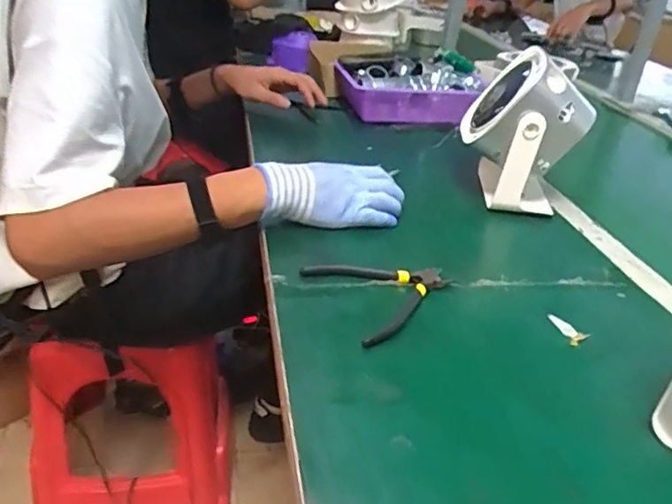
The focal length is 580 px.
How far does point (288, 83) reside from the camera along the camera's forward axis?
0.969 metres

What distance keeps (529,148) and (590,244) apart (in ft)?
0.452

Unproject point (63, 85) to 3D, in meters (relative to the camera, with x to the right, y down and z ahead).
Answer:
(-0.277, -0.169, 0.592)

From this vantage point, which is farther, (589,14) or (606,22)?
(606,22)

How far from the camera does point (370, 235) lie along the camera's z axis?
69.8 cm

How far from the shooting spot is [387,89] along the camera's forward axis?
101.1cm

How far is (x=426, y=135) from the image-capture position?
101.8cm

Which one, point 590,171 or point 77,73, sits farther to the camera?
point 590,171

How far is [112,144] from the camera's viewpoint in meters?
0.647

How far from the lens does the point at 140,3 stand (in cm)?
78.4

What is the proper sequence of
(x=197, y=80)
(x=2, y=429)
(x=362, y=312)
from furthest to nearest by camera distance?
(x=2, y=429) → (x=197, y=80) → (x=362, y=312)

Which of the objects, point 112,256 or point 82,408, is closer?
point 112,256

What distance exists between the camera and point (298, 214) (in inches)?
25.61

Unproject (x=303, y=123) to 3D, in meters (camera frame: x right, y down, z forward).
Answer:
(-0.057, -0.226, 1.025)

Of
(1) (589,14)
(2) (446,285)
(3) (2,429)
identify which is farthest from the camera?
(1) (589,14)

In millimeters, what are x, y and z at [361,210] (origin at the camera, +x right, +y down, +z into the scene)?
(29, -48, 674)

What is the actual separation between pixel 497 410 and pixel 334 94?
2.790 feet

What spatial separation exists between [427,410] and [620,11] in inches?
91.09

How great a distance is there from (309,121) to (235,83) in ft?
0.466

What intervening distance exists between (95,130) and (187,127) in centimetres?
50.9

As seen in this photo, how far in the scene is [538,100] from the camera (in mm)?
689

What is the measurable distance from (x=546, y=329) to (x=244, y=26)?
1276 millimetres

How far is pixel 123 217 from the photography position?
0.590 m
